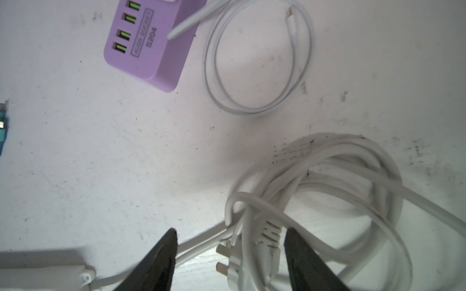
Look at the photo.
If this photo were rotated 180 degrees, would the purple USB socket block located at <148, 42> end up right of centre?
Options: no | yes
yes
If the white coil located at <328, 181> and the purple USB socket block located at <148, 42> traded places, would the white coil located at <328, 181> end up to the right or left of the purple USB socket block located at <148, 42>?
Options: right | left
left
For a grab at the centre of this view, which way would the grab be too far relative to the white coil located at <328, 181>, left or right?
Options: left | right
left
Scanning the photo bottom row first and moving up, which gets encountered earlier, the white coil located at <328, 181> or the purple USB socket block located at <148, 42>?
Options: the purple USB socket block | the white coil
the white coil
